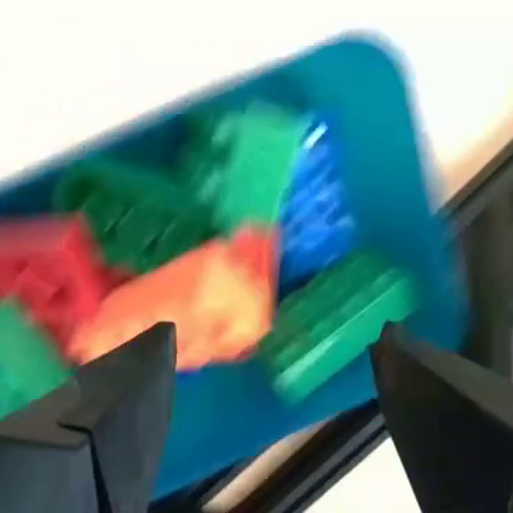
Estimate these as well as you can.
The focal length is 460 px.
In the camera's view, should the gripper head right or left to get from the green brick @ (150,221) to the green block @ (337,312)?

right

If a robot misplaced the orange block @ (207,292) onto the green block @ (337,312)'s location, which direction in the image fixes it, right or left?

left

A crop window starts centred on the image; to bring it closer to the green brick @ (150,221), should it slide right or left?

left

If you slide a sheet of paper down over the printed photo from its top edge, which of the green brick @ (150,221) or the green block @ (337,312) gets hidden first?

the green brick

